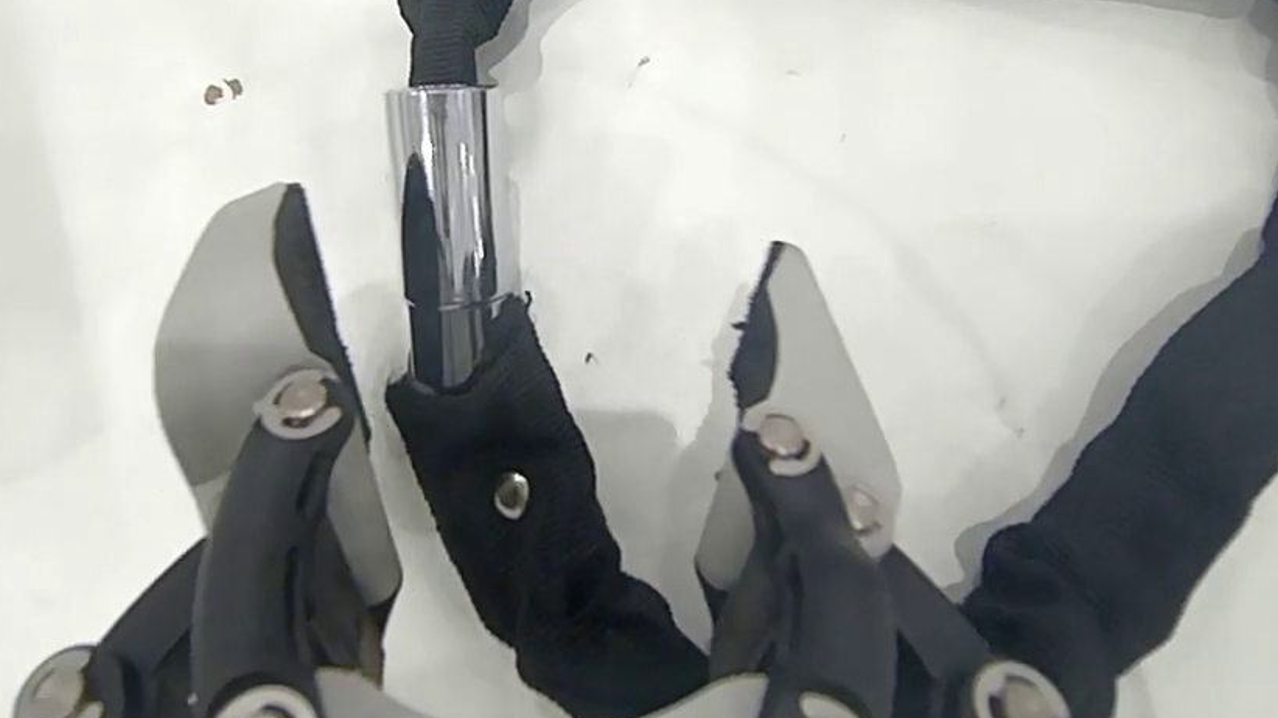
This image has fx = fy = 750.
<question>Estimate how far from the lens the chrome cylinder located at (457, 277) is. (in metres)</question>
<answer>Roughly 0.120m.</answer>
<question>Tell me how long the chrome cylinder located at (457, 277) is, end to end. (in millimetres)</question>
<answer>close to 47mm</answer>
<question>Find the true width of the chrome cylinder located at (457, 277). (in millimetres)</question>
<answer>My estimate is 16mm.</answer>
